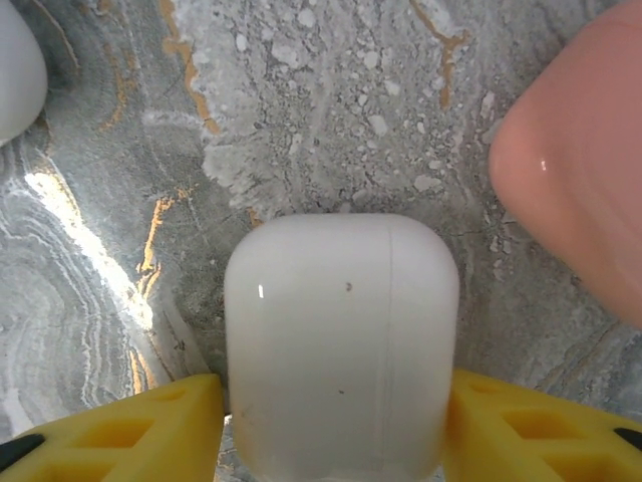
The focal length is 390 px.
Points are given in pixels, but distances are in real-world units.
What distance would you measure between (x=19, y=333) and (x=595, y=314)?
0.134 meters

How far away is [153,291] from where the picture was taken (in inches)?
3.44

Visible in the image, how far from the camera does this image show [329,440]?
7.3 centimetres

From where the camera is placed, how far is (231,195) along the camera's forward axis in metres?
0.083

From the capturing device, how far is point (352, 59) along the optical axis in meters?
0.077

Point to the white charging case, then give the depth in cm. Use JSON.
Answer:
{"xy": [341, 331], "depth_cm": 6.8}

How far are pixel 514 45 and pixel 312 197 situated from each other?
0.164 feet

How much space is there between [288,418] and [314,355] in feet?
0.045

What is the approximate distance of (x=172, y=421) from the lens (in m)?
0.068

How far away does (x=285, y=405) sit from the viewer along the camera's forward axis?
0.072m

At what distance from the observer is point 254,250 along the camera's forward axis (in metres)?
0.069

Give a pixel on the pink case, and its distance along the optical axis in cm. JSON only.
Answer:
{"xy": [577, 161], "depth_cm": 6.4}

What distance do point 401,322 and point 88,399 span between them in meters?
0.079

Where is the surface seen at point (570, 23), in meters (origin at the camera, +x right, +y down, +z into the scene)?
(0.048, -0.043, 0.076)

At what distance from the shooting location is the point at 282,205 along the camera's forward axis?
0.083 m

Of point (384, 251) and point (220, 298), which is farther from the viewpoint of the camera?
point (220, 298)

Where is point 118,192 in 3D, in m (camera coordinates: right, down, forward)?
(-0.043, -0.010, 0.082)
